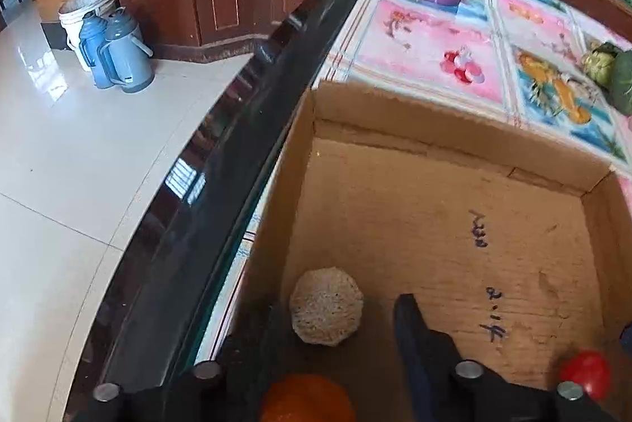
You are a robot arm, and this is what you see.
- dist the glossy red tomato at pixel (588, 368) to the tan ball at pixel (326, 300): 5.2 in
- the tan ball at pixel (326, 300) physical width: 1.1 in
